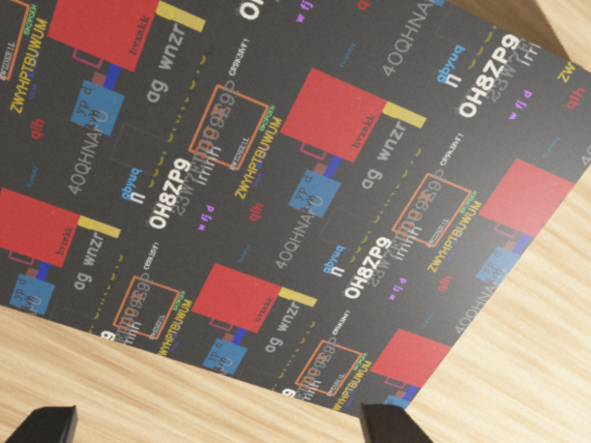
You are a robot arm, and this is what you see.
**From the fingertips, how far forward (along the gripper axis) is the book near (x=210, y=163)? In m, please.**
0.107m

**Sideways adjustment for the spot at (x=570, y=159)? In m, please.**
right: 0.122m

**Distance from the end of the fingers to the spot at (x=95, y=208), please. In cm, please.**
11.6cm

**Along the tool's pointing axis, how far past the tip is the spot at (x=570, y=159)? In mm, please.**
108mm

